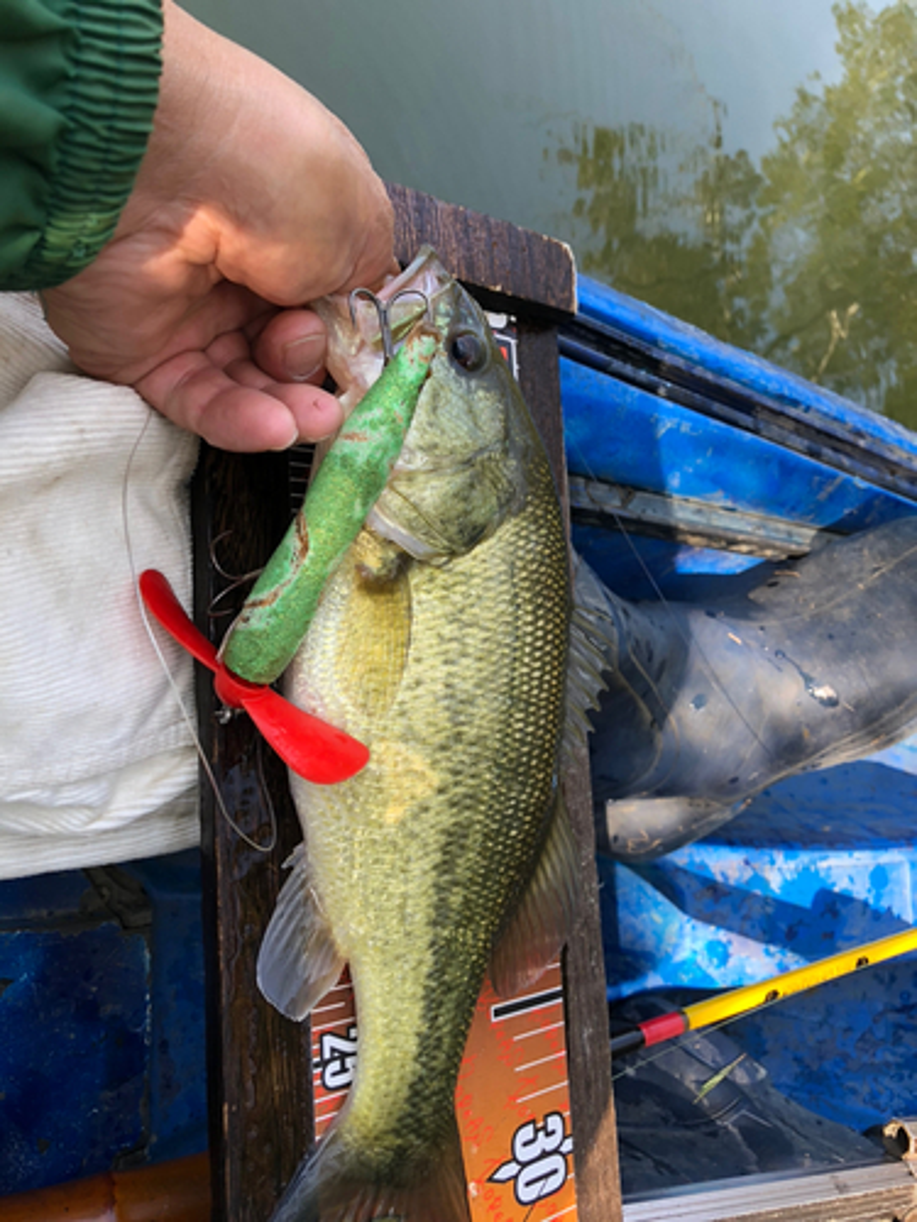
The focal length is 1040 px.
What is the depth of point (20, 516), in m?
0.306
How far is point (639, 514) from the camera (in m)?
0.546
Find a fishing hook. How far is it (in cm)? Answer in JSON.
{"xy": [385, 314], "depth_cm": 30.2}
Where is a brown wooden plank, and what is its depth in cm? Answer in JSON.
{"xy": [487, 255], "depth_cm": 38.8}
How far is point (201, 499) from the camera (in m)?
0.336
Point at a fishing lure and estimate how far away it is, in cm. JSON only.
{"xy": [306, 575], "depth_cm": 27.8}
